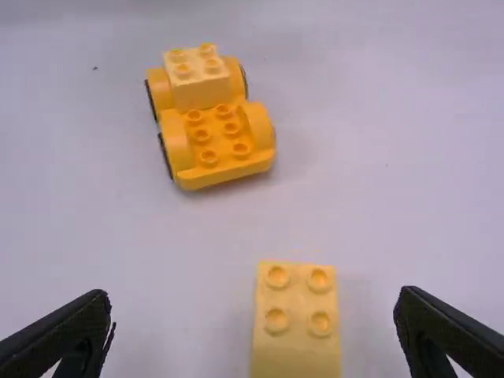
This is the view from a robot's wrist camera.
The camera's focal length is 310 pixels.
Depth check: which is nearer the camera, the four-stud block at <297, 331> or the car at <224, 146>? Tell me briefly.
Should be the four-stud block.
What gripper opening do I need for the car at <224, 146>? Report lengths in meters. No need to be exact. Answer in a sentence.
I'd put it at 0.05 m.
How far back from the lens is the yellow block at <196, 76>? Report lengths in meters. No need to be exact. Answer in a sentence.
It's roughly 0.17 m from the lens.
